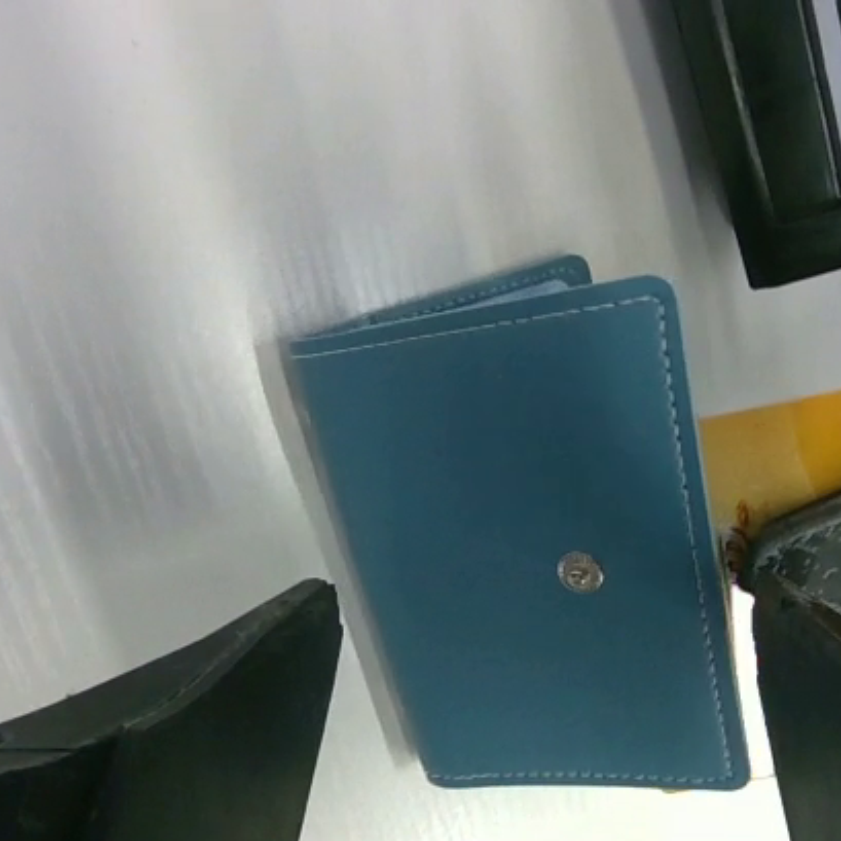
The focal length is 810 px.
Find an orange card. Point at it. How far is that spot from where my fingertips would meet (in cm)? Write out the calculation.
Where the fingertips would meet: pixel (542, 598), depth ≈ 14.9 cm
Orange card: pixel (802, 434), depth ≈ 14.3 cm
Forward = object depth - fingertip depth = 14.3 - 14.9 = -0.6 cm
Right of the fingertips ≈ 4.6 cm
Down from the fingertips ≈ -3.0 cm
Straight-line distance = √(forward² + right² + down²) = √((-0.6)² + 4.6² + (-3.0)²) = 5.5 cm
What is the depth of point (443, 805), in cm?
19.9
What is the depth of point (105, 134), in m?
0.141
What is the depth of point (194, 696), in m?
0.089
